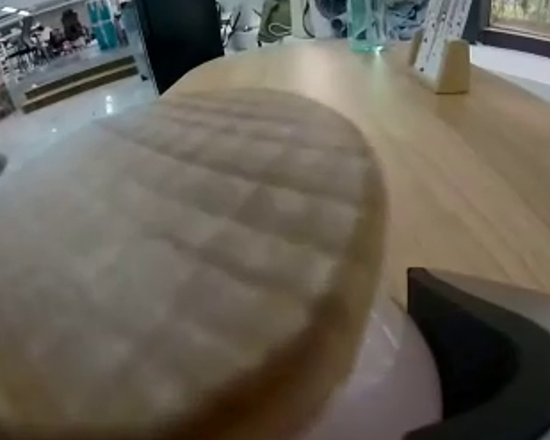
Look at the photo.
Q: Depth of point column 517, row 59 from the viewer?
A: 48.8 cm
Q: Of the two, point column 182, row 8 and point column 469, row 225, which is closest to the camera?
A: point column 469, row 225
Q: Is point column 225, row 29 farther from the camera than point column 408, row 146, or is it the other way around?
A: point column 225, row 29
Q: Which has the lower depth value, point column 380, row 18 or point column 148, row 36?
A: point column 380, row 18
